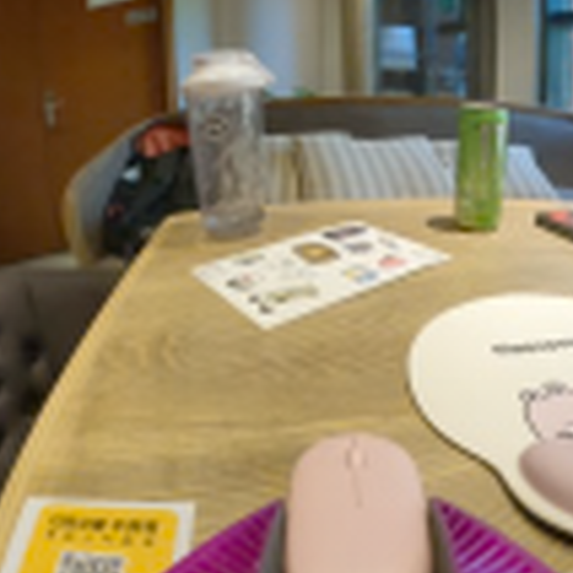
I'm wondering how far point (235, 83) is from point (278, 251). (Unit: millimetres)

Estimated: 185 millimeters.

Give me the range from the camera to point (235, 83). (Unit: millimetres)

Maybe 460 millimeters.

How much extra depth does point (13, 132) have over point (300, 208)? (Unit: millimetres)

2077 millimeters farther.

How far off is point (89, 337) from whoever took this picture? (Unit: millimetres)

That's 369 millimeters.

